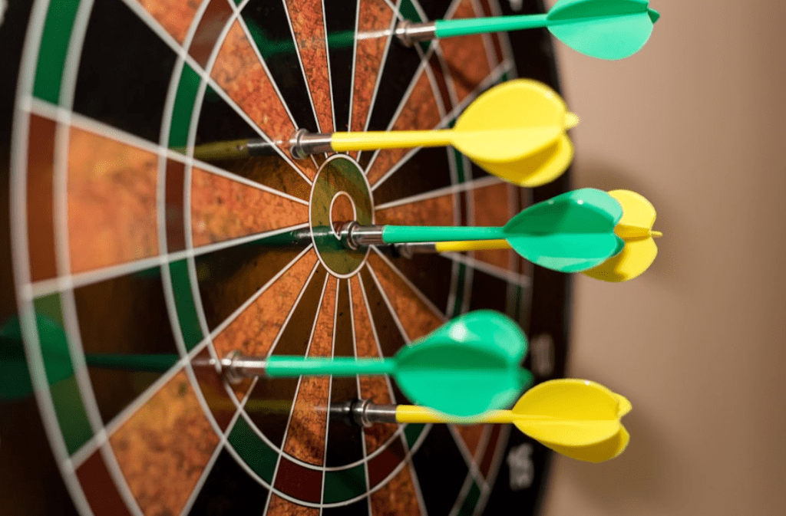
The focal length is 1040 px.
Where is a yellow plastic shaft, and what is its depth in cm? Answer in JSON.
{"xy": [390, 139], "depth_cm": 35.4}
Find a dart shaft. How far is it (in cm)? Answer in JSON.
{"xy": [303, 366], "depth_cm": 34.7}
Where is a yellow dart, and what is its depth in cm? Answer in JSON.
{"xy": [533, 416], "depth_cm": 38.2}
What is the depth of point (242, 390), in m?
0.366
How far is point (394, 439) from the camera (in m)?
0.467
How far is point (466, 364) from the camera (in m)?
0.292
